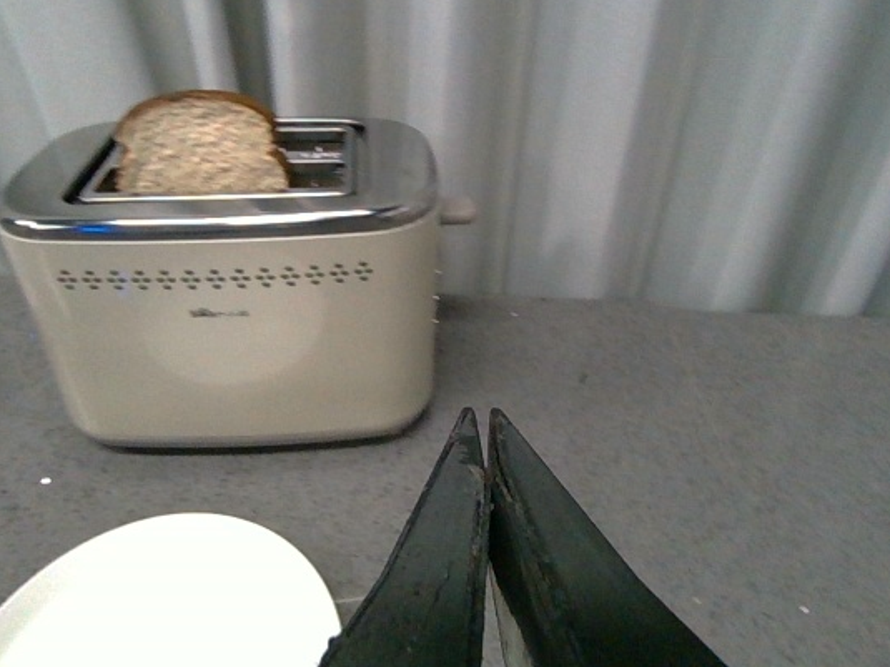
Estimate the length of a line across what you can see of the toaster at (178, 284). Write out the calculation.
Actual size ≈ 23.7 cm
Edge pixels: (23, 290), (435, 276)
Apparent size = √((435 − 23)² + (290 − 276)²) = 412 px
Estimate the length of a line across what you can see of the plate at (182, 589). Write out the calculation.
Actual size ≈ 16.4 cm
Edge pixels: (19, 590), (326, 590)
Apparent size = 326 − 19 = 307 px
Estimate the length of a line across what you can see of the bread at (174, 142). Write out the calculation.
Actual size ≈ 8.8 cm
Edge pixels: (118, 142), (273, 142)
Apparent size = 273 − 118 = 155 px
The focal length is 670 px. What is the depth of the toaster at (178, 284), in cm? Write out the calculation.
Depth = focal length × actual size ÷ apparent size = 670 × 23.7 ÷ 412 = 38.5 cm
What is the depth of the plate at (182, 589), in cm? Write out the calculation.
Depth = focal length × actual size ÷ apparent size = 670 × 16.4 ÷ 307 = 35.8 cm
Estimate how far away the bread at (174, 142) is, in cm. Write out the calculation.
Depth = focal length × actual size ÷ apparent size = 670 × 8.8 ÷ 155 = 38.0 cm
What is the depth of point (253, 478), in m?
0.43
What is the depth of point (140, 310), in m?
0.37
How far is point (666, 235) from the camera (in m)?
0.61
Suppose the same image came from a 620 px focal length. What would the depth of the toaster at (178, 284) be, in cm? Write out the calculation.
Depth = focal length × actual size ÷ apparent size = 620 × 23.7 ÷ 412 = 35.7 cm
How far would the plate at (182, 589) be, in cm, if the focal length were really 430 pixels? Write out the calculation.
Depth = focal length × actual size ÷ apparent size = 430 × 16.4 ÷ 307 = 23.0 cm
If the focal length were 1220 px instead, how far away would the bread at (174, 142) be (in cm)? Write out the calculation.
Depth = focal length × actual size ÷ apparent size = 1220 × 8.8 ÷ 155 = 69.3 cm
